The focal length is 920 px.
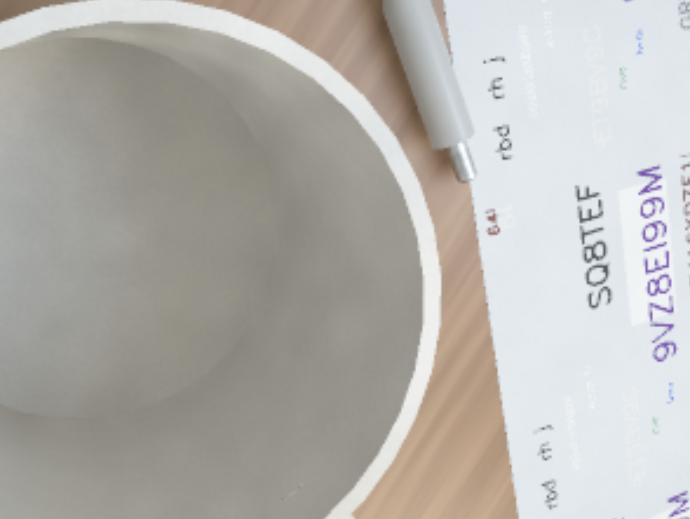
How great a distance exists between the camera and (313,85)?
135mm

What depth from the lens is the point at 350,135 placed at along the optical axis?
143 millimetres

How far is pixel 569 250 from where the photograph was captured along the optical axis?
0.251 meters

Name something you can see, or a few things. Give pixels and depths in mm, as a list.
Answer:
- mug (120,306): 206 mm
- plug (428,69): 214 mm

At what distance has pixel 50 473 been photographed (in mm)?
175
